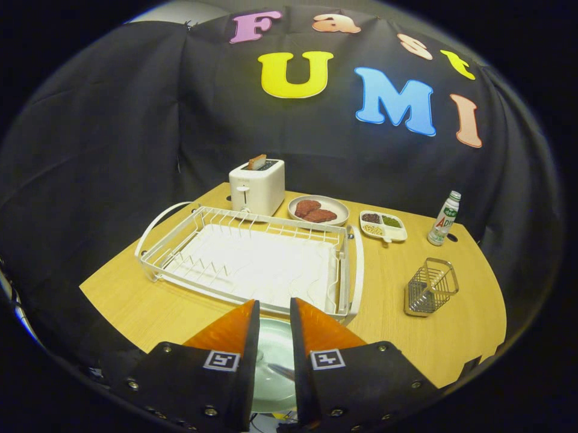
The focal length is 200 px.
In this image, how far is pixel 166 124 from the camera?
714 mm

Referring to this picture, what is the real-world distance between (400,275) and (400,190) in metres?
0.491

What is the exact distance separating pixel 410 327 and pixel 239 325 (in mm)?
346

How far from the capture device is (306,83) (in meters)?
0.616

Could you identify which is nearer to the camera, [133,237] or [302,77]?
[302,77]

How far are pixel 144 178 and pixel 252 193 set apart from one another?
0.592 metres

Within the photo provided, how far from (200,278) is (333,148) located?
693 millimetres

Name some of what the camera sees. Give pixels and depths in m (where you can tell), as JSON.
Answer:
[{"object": "pale green round plate", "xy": [273, 361], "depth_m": 0.211}, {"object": "white wire dish rack", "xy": [248, 259]}, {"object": "small wire basket", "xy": [431, 287]}, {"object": "wooden table", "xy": [399, 313], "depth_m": 0.298}]

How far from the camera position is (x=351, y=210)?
740 millimetres

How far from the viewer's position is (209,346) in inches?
2.86

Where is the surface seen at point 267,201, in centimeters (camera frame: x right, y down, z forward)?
(-6.3, -5.1, 56.7)

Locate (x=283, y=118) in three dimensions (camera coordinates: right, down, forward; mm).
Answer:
(-16, -463, 715)

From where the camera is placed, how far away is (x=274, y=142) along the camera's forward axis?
2.544ft

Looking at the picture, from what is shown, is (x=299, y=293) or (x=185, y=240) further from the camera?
(x=185, y=240)

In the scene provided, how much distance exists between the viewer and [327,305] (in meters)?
0.328

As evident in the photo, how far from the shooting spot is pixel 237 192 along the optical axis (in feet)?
1.764

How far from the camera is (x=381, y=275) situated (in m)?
0.405
